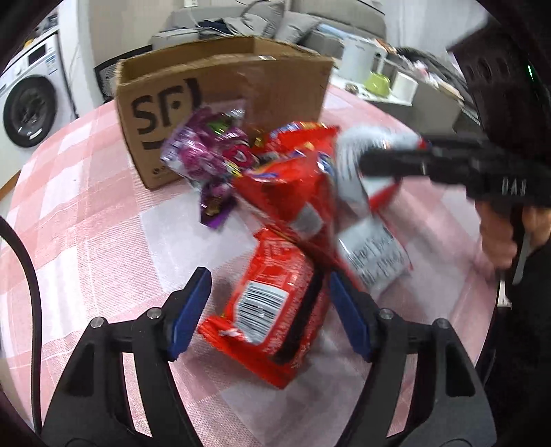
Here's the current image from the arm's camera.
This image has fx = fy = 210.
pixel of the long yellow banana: Not in this picture.
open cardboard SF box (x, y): [224, 89]
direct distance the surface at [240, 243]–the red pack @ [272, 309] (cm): 7.4
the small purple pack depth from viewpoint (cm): 18.1
